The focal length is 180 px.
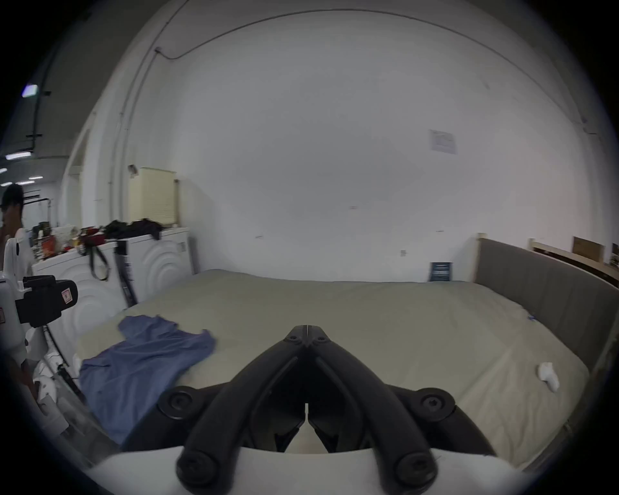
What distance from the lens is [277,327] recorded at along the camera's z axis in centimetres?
64.0

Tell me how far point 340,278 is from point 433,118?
1.352 m

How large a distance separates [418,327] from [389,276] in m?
0.590

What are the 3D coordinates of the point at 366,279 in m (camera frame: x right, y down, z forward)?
(0.380, 0.214, 1.180)

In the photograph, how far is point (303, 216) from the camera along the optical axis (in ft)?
3.868

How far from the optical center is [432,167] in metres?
0.970

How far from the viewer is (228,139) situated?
1.165 metres

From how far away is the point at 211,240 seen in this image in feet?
4.397

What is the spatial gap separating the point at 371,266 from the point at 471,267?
0.814 m

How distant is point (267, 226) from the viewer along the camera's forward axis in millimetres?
1234

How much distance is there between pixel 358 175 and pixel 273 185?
56.1cm

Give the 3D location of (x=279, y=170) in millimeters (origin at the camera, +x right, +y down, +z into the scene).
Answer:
(-201, -516, 1150)

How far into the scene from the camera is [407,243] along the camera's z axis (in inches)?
42.95

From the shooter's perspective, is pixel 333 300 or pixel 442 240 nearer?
pixel 333 300

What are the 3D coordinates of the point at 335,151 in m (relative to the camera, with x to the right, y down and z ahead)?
(0.167, -0.616, 1.067)

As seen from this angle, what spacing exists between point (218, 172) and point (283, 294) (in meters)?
1.046

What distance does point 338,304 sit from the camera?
82.4cm

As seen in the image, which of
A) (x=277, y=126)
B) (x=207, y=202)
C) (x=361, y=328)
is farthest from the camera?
(x=207, y=202)

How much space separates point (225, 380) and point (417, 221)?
126.2cm

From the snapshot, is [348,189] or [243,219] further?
[243,219]

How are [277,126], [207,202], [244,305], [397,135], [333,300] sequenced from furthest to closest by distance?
[207,202]
[277,126]
[397,135]
[333,300]
[244,305]

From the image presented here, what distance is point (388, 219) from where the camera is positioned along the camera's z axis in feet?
3.569

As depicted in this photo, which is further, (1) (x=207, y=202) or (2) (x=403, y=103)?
(1) (x=207, y=202)
